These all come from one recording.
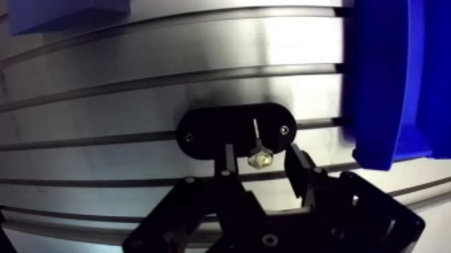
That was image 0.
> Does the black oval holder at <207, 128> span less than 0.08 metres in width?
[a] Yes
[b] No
[a]
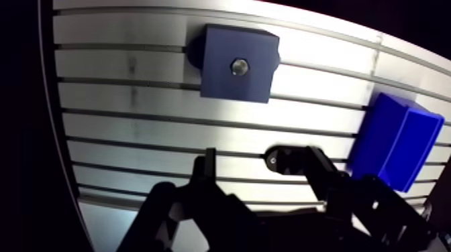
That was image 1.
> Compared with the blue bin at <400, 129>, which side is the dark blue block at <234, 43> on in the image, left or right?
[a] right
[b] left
[b]
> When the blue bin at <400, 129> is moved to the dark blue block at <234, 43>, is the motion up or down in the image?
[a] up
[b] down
[a]
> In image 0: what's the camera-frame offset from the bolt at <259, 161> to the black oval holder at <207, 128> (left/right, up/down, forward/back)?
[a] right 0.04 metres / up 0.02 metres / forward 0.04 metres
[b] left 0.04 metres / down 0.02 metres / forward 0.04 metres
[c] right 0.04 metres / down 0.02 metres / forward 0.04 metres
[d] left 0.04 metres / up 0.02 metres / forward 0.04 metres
[d]
